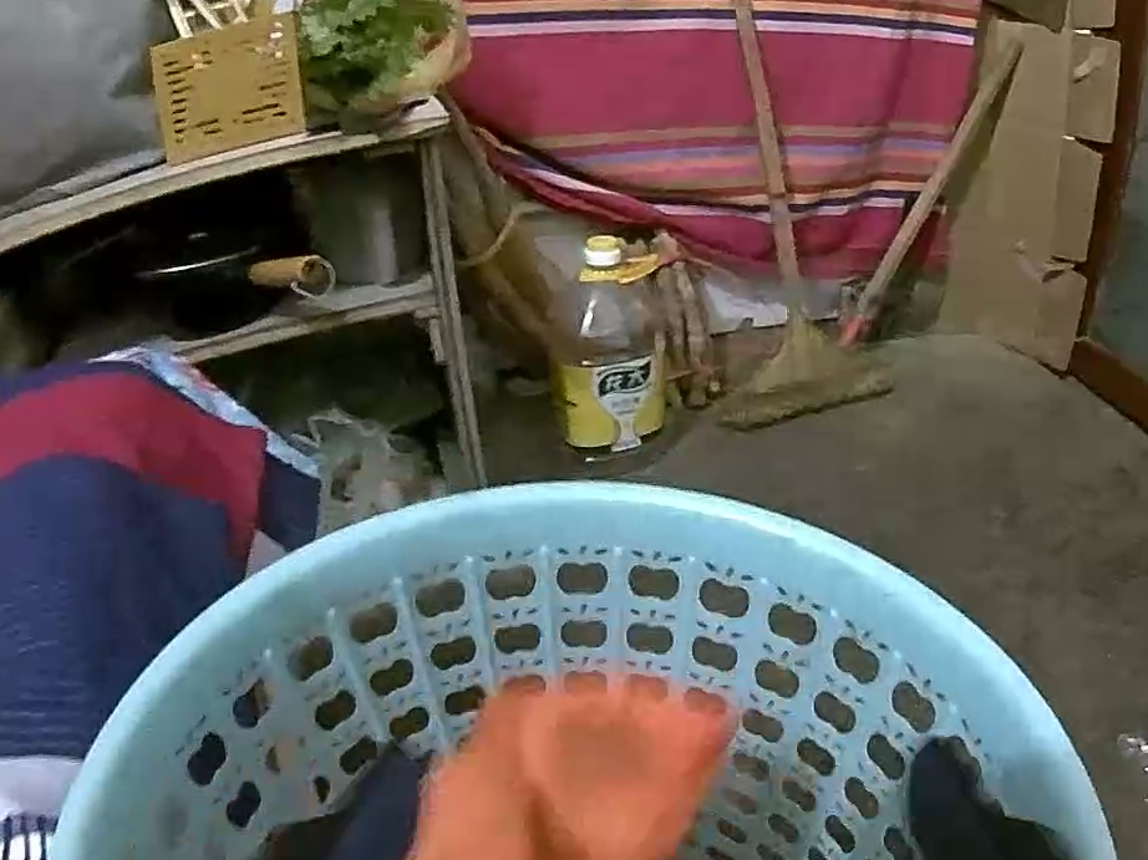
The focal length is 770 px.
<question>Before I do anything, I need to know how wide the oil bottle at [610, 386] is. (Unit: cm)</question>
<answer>13.3cm</answer>
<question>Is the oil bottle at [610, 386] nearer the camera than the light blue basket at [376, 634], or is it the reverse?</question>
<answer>the light blue basket</answer>
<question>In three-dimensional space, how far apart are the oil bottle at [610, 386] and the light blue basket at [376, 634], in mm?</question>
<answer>834mm</answer>
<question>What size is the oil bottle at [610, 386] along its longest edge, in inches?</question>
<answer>12.4in</answer>
